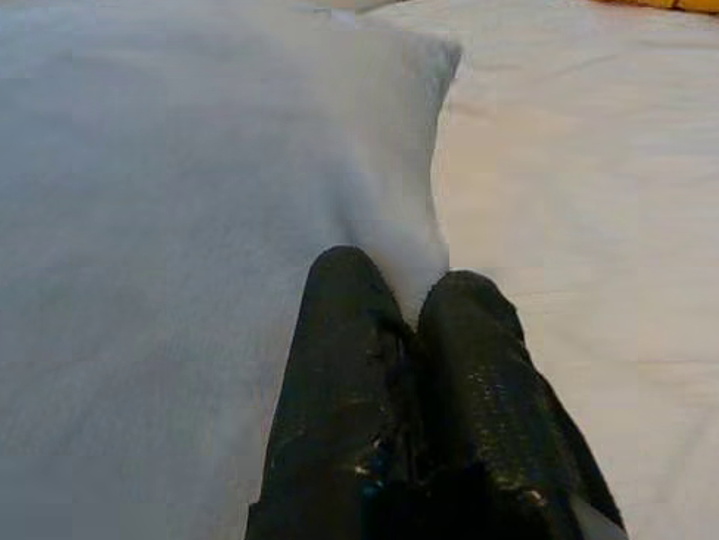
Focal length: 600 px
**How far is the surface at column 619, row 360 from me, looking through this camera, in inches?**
13.6 in.

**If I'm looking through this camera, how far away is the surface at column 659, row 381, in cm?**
33.0 cm.

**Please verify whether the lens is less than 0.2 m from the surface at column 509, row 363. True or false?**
True.

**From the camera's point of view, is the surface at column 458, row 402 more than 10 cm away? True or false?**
False.

